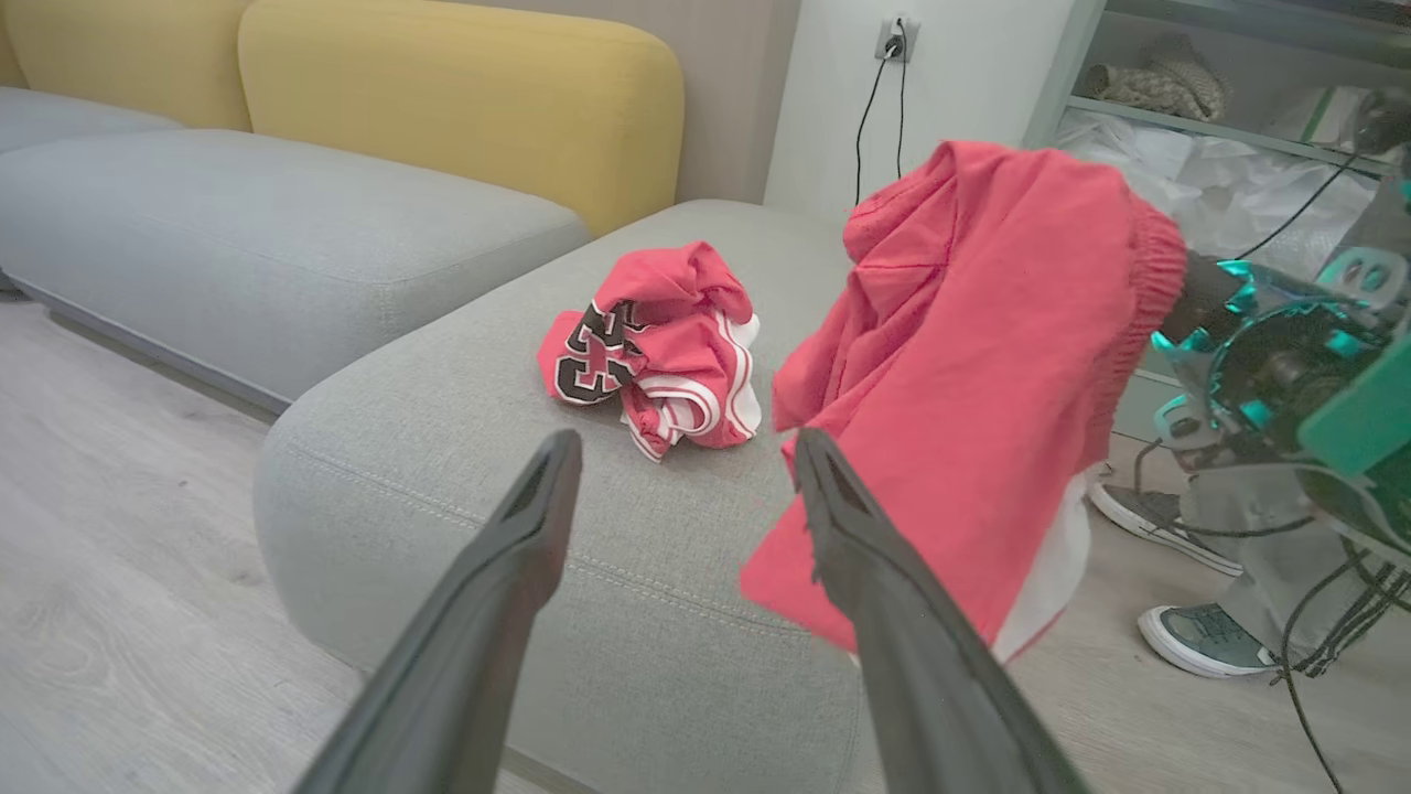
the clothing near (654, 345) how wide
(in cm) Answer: ~18.8 centimeters
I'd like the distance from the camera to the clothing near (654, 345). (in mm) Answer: ~396 millimeters
